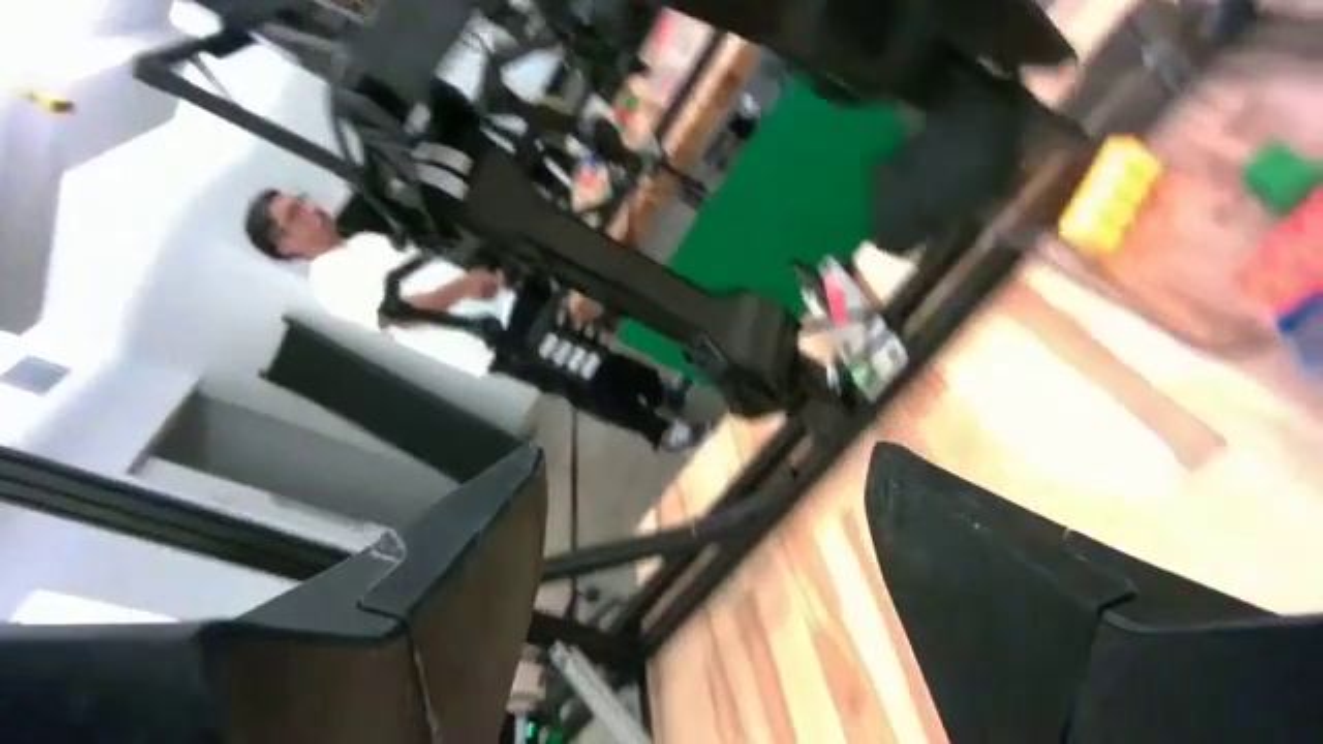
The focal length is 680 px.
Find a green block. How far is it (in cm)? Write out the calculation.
Position in the image: (1284, 176)
Opposite edges: (1258, 150), (1305, 197)
Size in pixels = √((1305 - 1258)² + (197 - 150)²) = 66 px
Actual size ≈ 3.2 cm
Depth = focal length · actual size / size in pixels = 680 · 3.2 / 66 = 33.0 cm
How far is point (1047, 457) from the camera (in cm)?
42.4
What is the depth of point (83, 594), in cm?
300.2
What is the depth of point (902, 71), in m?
0.264
